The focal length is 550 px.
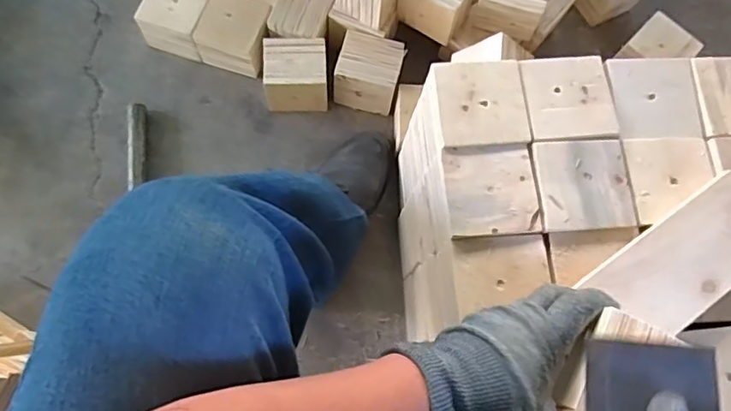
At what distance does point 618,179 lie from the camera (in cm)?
54.8

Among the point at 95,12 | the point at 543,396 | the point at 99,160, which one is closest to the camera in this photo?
the point at 543,396

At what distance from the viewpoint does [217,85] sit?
89.4 centimetres

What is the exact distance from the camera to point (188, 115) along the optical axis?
870mm

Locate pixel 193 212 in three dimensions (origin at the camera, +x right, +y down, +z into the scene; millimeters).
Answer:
(-100, 4, 317)

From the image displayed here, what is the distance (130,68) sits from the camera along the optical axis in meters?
0.917

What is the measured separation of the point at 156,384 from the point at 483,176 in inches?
14.18

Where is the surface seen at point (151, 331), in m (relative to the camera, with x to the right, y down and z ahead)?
(-0.113, 0.067, 0.288)

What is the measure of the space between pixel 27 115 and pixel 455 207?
2.382 feet

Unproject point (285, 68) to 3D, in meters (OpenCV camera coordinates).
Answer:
(-0.117, -0.200, 0.796)

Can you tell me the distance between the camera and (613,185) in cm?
54.6

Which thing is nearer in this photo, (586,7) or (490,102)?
(490,102)

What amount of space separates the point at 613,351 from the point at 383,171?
48.8 cm

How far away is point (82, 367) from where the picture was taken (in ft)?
0.941

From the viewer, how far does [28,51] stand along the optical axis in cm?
91.0

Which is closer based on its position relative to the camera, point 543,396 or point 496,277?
point 543,396

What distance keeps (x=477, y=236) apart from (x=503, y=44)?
0.353 m

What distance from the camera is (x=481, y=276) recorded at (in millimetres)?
516

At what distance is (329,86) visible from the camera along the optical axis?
86.1 centimetres

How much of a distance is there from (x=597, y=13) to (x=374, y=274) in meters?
0.584

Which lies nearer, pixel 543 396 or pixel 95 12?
pixel 543 396

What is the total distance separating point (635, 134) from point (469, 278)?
237 mm

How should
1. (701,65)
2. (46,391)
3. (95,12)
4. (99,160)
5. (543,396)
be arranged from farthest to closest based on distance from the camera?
(95,12) → (99,160) → (701,65) → (543,396) → (46,391)
